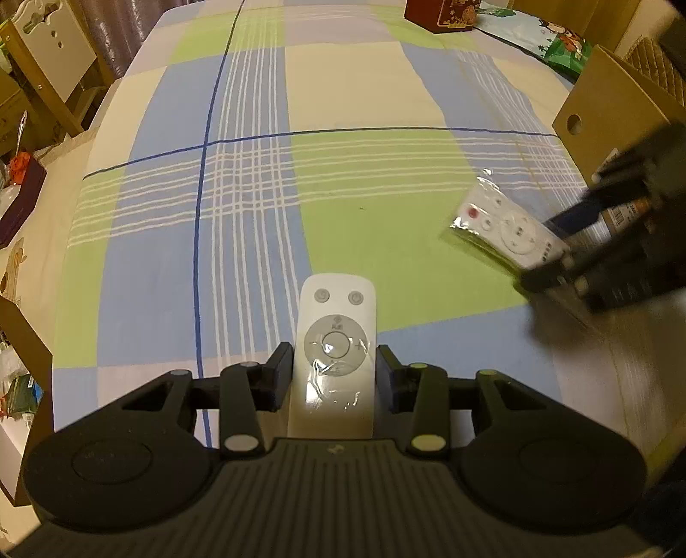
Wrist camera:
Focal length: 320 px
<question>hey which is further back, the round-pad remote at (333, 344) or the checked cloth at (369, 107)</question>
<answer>the checked cloth</answer>
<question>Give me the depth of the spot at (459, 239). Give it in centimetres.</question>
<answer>20.7 centimetres</answer>
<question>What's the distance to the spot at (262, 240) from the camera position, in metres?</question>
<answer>0.198 metres</answer>
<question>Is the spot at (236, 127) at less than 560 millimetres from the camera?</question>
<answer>yes</answer>
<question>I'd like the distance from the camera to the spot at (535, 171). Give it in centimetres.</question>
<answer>24.5 centimetres</answer>
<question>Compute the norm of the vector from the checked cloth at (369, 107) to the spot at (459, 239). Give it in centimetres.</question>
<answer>14.8 centimetres</answer>
